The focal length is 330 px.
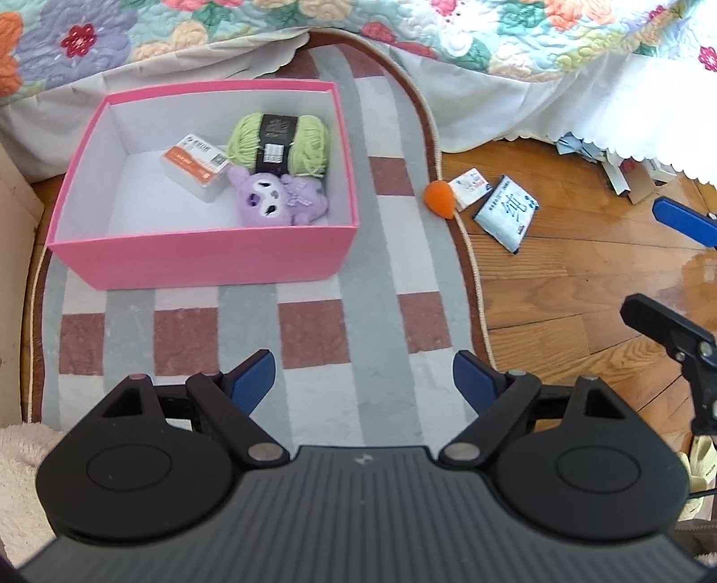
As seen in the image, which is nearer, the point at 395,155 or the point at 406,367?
the point at 406,367

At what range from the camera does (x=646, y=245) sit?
61.6 cm

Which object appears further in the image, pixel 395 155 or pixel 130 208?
pixel 395 155

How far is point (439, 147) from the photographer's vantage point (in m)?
0.461

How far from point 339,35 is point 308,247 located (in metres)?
0.302

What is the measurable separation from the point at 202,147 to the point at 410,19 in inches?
11.56

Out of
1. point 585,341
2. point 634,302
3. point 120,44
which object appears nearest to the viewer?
point 634,302

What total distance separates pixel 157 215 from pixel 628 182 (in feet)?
3.267

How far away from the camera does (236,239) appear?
0.832 ft

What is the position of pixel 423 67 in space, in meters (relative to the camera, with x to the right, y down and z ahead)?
(0.082, -0.280, 0.379)

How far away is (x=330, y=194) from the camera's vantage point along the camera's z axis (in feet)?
1.201

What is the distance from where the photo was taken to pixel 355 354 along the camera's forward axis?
0.341m

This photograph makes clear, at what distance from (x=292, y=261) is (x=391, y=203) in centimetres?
17.9

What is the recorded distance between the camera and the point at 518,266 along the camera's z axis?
0.452m

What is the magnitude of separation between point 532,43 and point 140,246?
0.499m

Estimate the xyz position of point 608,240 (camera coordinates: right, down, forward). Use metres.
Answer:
(0.516, -0.075, 0.557)

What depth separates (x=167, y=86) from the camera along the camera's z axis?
28.6cm

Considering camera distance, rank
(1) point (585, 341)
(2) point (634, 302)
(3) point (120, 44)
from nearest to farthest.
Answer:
(2) point (634, 302)
(3) point (120, 44)
(1) point (585, 341)

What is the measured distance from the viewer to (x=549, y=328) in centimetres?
42.6

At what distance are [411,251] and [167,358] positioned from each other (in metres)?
0.304

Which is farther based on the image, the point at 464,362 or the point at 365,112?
the point at 365,112

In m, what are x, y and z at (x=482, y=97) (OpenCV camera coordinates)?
(0.176, -0.260, 0.413)

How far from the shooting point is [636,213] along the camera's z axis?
0.656 meters
